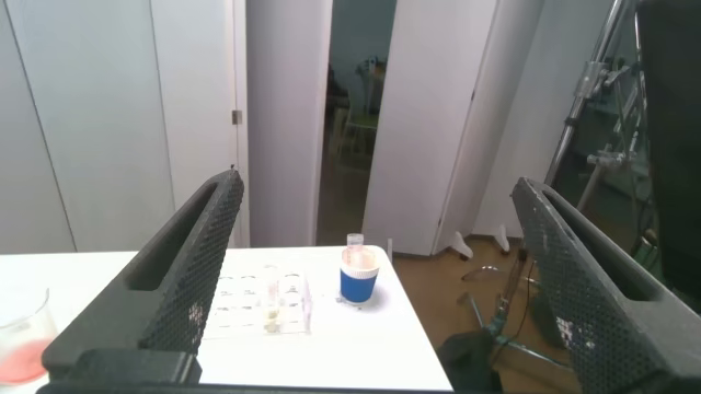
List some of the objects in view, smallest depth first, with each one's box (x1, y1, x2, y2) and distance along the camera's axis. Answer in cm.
black monitor: [513, 178, 701, 393]; 7.1 cm
glass with pink liquid: [0, 289, 57, 385]; 43.9 cm
blue and white cup: [341, 246, 379, 303]; 62.4 cm
clear plastic bottle: [346, 233, 364, 268]; 68.9 cm
metal tripod stand: [545, 0, 628, 185]; 88.7 cm

